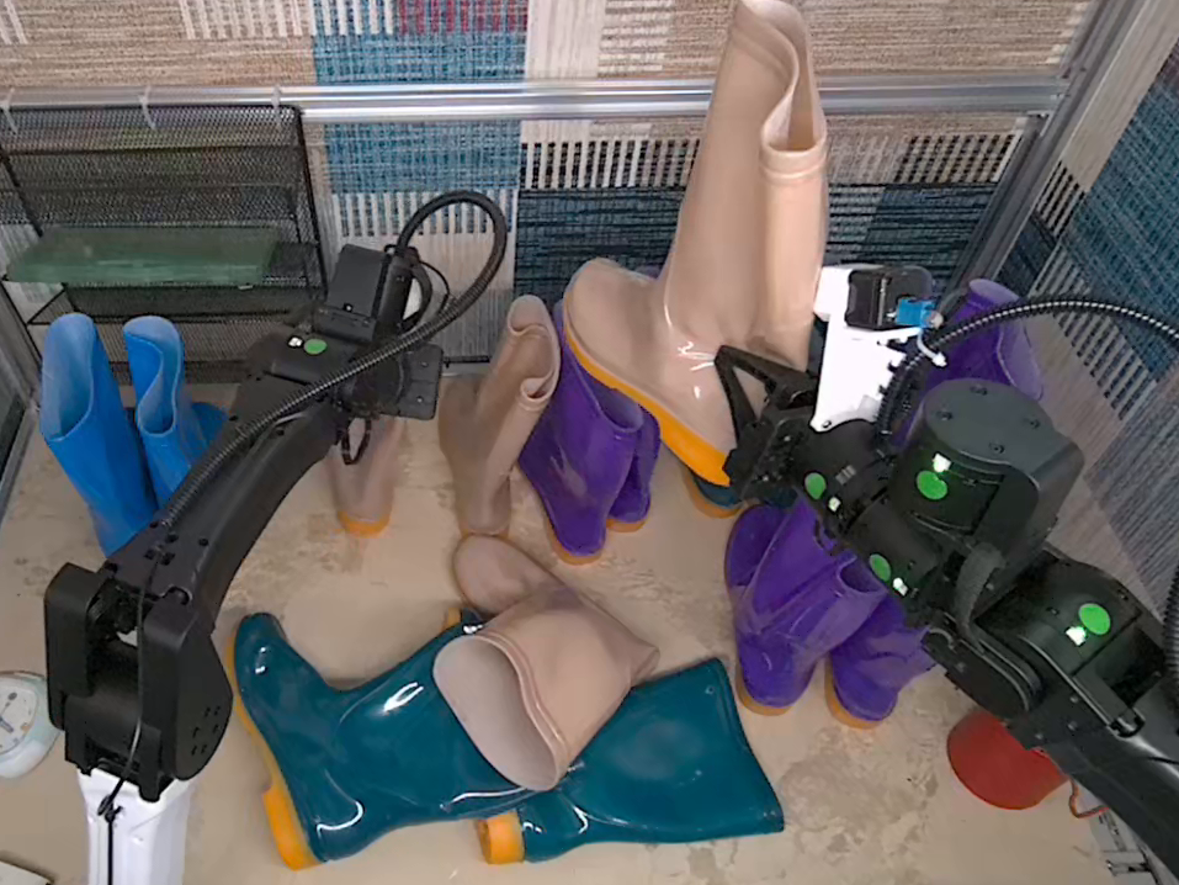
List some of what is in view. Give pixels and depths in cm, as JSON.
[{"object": "blue boot standing left", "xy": [83, 415], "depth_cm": 82.6}, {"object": "green pad on shelf", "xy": [54, 255], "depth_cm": 99.7}]
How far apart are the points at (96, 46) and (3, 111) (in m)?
0.12
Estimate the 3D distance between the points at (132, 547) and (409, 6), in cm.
61.8
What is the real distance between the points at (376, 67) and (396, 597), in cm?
55.4
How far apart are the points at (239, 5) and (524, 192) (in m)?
0.36
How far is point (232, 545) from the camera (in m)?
0.57
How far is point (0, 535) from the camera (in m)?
1.07
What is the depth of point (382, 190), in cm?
107.1
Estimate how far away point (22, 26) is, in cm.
90.2
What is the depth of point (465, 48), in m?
0.94
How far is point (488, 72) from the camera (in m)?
0.96
